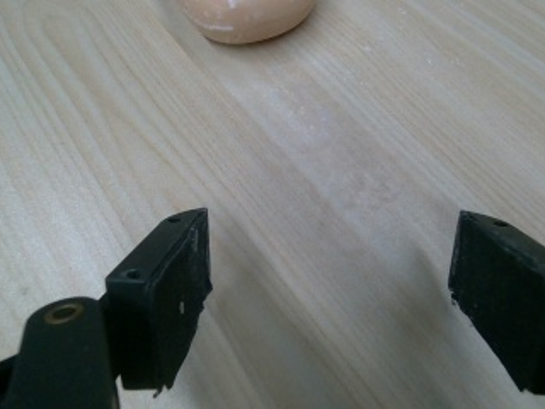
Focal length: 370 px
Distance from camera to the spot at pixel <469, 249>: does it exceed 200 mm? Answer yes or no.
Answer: no
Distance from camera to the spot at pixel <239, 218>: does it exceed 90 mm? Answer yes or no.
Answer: yes
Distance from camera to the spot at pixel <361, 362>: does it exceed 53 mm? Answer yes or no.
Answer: yes
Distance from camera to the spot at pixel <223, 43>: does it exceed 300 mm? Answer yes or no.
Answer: no
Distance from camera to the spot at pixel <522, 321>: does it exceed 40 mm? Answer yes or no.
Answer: yes
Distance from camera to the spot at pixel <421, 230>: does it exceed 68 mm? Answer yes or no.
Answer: yes
